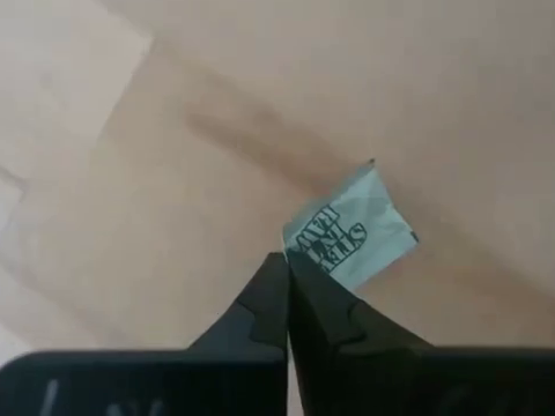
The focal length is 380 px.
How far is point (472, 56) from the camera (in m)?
0.119
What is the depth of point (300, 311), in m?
0.080
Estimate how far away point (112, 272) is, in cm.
14.7
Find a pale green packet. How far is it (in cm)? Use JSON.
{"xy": [349, 229], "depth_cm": 12.0}
